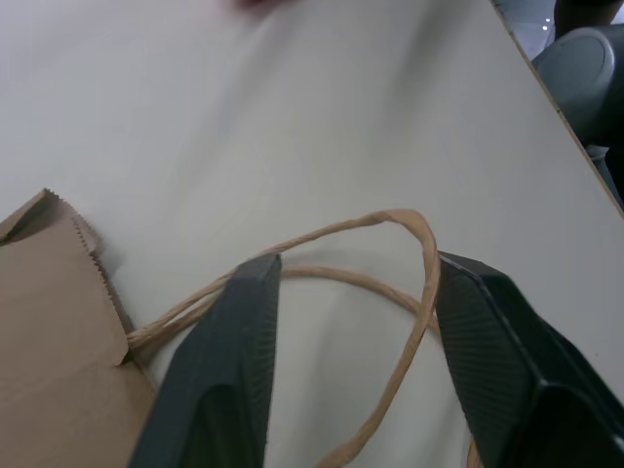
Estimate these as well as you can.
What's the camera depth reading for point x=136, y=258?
14.9 cm

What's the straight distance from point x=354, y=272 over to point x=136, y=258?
8.5 cm

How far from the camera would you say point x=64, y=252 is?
14.2 cm

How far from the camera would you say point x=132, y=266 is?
14.7 cm

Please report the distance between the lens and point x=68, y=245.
14.3 cm

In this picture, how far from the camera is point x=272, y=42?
21.6 cm

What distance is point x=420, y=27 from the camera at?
21.6 cm

